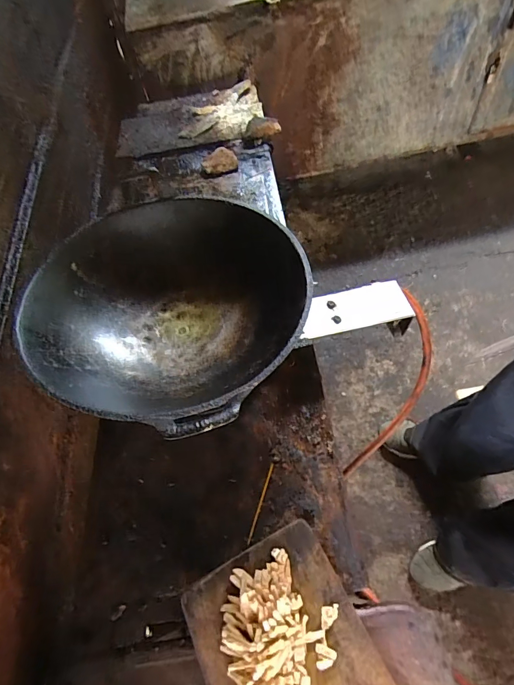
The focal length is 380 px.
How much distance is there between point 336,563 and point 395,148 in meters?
1.689

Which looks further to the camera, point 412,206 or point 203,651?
point 412,206

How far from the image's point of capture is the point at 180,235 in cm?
63.9

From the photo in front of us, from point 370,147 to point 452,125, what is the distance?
35.2cm

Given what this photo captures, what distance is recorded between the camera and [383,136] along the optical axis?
1609 millimetres

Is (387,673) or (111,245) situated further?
(111,245)

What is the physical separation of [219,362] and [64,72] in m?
1.024

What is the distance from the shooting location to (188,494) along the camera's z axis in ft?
1.980

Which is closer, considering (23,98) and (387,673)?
(387,673)

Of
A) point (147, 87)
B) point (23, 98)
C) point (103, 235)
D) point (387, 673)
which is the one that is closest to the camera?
point (387, 673)

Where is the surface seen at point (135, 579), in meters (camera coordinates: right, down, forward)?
(-0.168, 0.328, 0.552)

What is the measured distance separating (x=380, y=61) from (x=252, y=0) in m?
0.532

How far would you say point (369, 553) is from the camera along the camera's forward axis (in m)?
1.048

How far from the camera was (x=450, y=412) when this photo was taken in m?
1.032

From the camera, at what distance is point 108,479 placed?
62.6 centimetres

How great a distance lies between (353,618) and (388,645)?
0.051m

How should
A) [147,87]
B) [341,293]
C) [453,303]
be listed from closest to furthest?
[341,293]
[147,87]
[453,303]

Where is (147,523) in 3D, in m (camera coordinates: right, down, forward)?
(-0.161, 0.266, 0.582)

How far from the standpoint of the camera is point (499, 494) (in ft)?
3.539

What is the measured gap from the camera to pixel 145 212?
621 millimetres

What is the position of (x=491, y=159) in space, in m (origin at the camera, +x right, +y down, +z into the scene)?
(1.071, -0.837, 1.693)

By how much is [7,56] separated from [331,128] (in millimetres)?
1133

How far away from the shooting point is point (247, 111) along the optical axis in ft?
3.668
